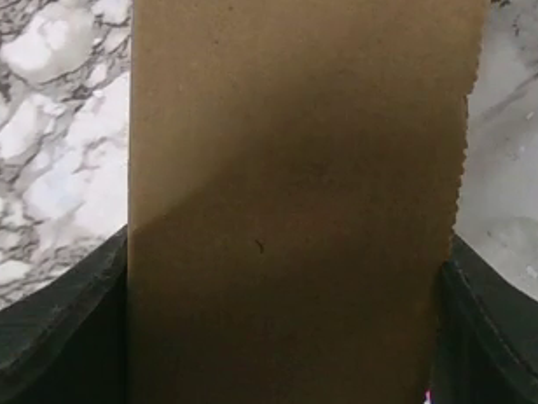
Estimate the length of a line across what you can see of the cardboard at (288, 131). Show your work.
True size ≈ 4.8 cm
Edge pixels: (131, 129), (463, 135)
Apparent size = √((463 - 131)² + (135 - 129)²) = 332 px
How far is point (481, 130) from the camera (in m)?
0.217
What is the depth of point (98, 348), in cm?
10.5
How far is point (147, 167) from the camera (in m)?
0.111
